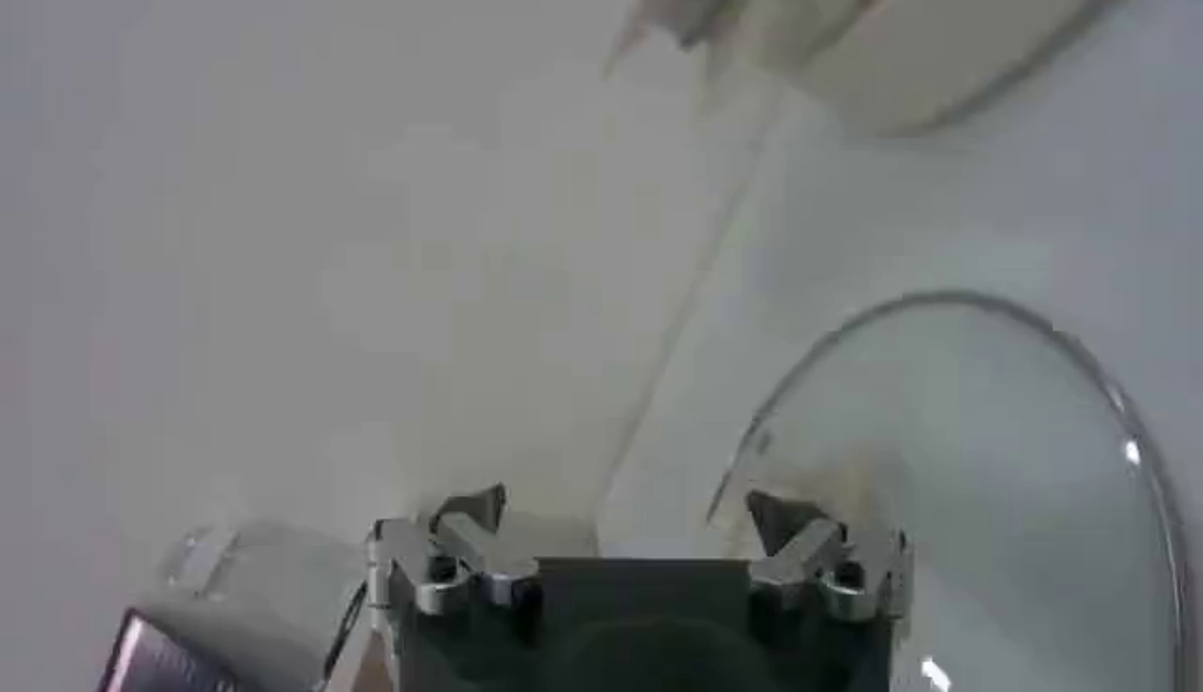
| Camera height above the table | 8.2 inches. |
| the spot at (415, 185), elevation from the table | 12.4 inches. |
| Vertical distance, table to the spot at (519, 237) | 7.7 inches. |
